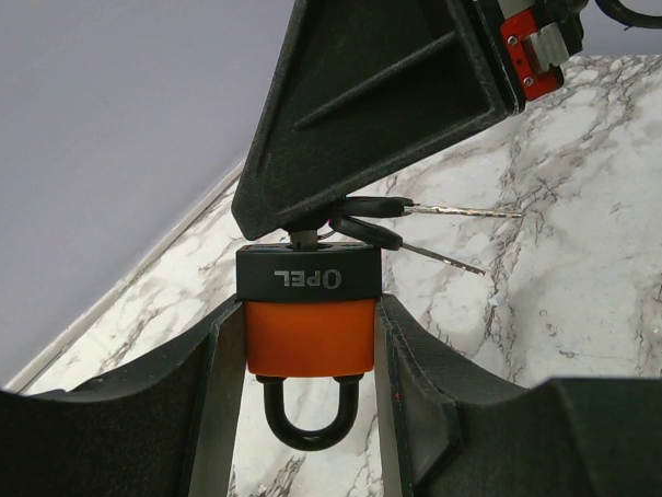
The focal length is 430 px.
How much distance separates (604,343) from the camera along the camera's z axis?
0.29 m

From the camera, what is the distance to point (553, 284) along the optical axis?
0.34 m

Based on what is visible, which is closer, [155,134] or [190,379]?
[190,379]

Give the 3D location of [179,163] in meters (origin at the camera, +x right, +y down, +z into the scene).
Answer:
(-0.206, -0.115, 0.584)

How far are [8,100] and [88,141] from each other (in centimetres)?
8.2

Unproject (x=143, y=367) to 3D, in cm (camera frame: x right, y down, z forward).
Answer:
(-3.7, 2.3, 8.4)

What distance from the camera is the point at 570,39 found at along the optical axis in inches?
3.79

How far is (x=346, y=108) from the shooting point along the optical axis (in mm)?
120

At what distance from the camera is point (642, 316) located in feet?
0.97

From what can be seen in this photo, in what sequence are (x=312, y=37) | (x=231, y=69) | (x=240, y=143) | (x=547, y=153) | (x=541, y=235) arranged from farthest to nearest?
(x=240, y=143)
(x=231, y=69)
(x=547, y=153)
(x=541, y=235)
(x=312, y=37)

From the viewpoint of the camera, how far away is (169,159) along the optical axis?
0.57 metres

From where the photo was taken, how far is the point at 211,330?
0.11m

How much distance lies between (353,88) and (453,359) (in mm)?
75

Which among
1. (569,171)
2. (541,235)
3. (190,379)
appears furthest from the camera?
(569,171)

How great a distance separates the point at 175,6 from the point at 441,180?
38.6 centimetres

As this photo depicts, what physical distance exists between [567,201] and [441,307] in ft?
0.50

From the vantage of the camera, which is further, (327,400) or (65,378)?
(65,378)

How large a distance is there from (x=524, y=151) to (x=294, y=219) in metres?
0.39

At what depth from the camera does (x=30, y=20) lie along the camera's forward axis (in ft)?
1.37

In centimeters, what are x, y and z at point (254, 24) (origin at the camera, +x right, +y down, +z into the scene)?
(-11.0, -32.1, 61.4)

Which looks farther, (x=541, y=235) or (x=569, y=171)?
(x=569, y=171)

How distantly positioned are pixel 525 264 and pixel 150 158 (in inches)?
18.07

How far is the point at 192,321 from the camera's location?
44.7 cm
